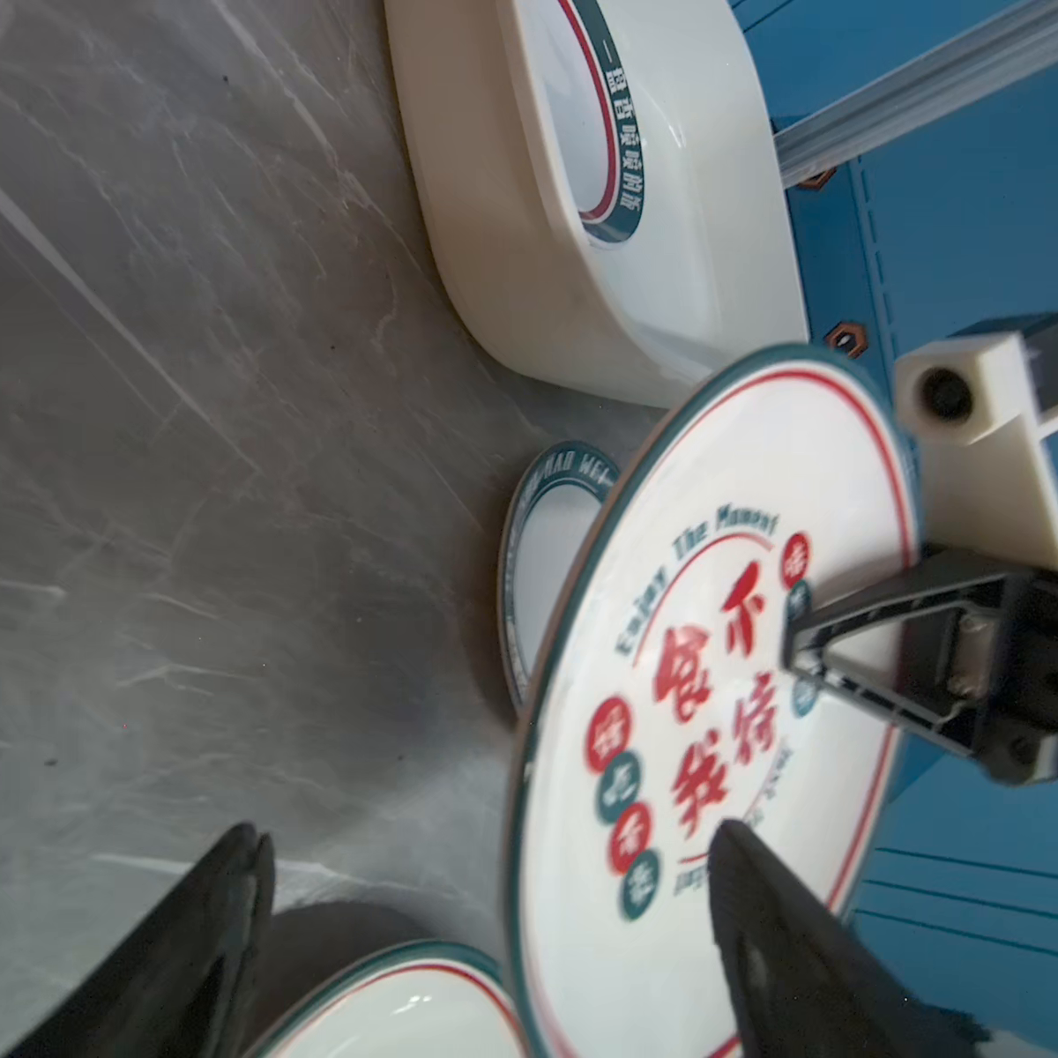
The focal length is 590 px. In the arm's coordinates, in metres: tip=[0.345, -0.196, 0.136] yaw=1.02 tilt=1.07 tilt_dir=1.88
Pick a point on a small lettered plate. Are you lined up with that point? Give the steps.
Small lettered plate: pixel (418, 1001)
Spot straight below the gripper: (152, 787)
Offset right in the picture ≈ 0.095 m
Offset up in the picture ≈ -0.076 m
Picture right, in the arm's axes = (cos(yaw), sin(yaw)) = (cos(1.02), sin(1.02)) = (0.523, 0.852)
Picture up, in the arm's axes = (-sin(yaw), cos(yaw)) = (-0.852, 0.523)
Move = offset right * picture right + offset up * picture up = 0.095 * (0.523, 0.852) + (-0.076) * (-0.852, 0.523) = (0.114, 0.041) m
New position = tip + move = (0.345, -0.196) + (0.114, 0.041) = (0.459, -0.155) m
Distance to move = sqrt(0.114^2 + 0.041^2) = 0.121 m
Lined up (within 0.02 m)? 0.121 >= 0.02, so no
